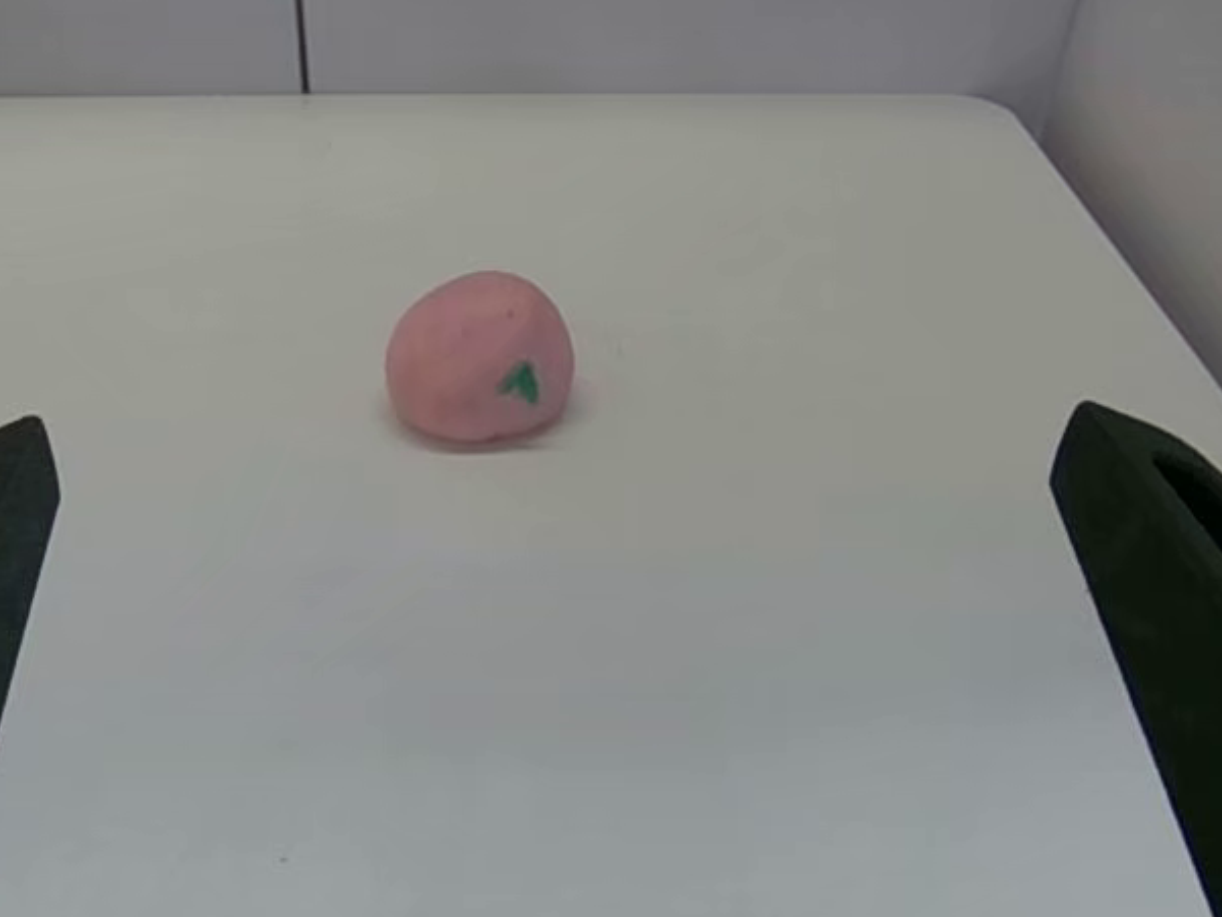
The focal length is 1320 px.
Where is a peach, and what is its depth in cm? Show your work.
Position in the image: (478, 354)
Endpoints: (385, 360), (574, 360)
Apparent size = 574 − 385 = 189 px
Actual size ≈ 6.0 cm
Distance = focal length × actual size ÷ apparent size = 1320 × 6.0 ÷ 189 = 41.9 cm
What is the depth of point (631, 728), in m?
0.333
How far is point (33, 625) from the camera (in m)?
0.363
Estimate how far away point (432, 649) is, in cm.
35.6
